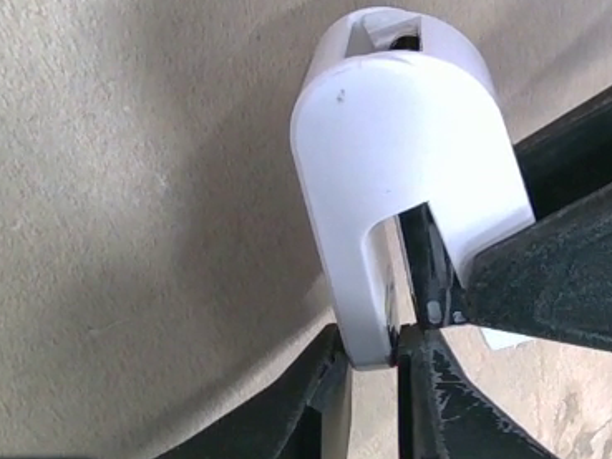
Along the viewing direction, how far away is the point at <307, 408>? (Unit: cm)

Approximately 9.7 centimeters.

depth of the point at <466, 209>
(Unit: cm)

Approximately 11.2 centimeters.

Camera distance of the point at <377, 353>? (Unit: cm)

Approximately 12.7 centimeters.

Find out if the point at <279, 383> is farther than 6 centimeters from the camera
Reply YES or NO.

YES.

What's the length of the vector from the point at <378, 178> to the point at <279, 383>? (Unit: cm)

Approximately 3.4 centimeters.

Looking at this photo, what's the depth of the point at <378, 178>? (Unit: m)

Approximately 0.110 meters.

